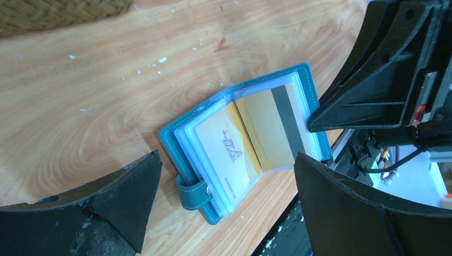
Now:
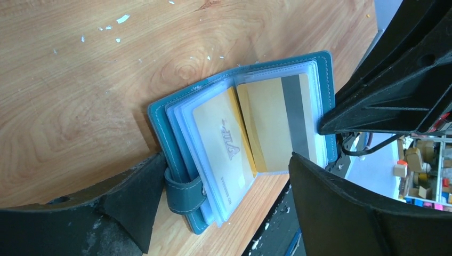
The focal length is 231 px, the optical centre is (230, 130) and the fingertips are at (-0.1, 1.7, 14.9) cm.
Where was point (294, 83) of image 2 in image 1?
[282, 92]
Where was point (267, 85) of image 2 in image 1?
[260, 96]
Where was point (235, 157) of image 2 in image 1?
[238, 160]
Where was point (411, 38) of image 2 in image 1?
[372, 46]
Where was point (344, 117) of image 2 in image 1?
[328, 114]
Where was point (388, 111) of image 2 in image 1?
[371, 109]
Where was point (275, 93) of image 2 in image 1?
[268, 102]
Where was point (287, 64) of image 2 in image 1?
[274, 77]
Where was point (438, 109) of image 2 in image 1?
[412, 101]
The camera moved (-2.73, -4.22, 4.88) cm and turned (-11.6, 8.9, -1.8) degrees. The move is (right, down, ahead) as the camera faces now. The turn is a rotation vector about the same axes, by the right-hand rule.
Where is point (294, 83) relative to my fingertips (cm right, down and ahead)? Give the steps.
Match in image 1: (282, 92)
Lens distortion: small
Without the rotation = (282, 92) rotated by (11.6, -8.9, 1.8) degrees = (249, 44)
Shift in x = 249 - 294 = -45 px
Pixels from centre = 249 - 230 = 19 px
Depth = (focal length · move right - pixels from centre · move ahead) / shift = (231 · (-2.73) - 19 · 4.88) / (-45) = (-630.63 - 92.72) / (-45) = -723.35 / (-45) = 16.1 cm
Right of the camera = (x - centre x) · depth / focal length = (294 - 230) · 16.1 / 231 = 4.5 cm
Down from the camera = (y - centre y) · depth / focal length = (83 - 130) · 16.1 / 231 = -3.3 cm
From the fingertips = (right, down, depth) - fingertips = (4.5, -3.3, 16.1) - (-0.1, 1.7, 14.9) = (4.6, -5.0, 1.2) cm
Between the fingers? no
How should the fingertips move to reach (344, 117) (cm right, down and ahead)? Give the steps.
Match in image 1: (328, 114)
Lens distortion: small
Without the rotation = (328, 114) rotated by (11.6, -8.9, 1.8) degrees = (292, 70)
Shift in x = 292 - 344 = -52 px
Pixels from centre = 292 - 230 = 62 px
Depth = (focal length · move right - pixels from centre · move ahead) / shift = (231 · (-2.73) - 62 · 4.88) / (-52) = (-630.63 - 302.56) / (-52) = -933.19 / (-52) = 17.9 cm
Right of the camera = (x - centre x) · depth / focal length = (344 - 230) · 17.9 / 231 = 8.8 cm
Down from the camera = (y - centre y) · depth / focal length = (117 - 130) · 17.9 / 231 = -1.0 cm
From the fingertips = (right, down, depth) - fingertips = (8.8, -1.0, 17.9) - (-0.1, 1.7, 14.9) = (8.9, -2.7, 3.0) cm
Between the fingers? no
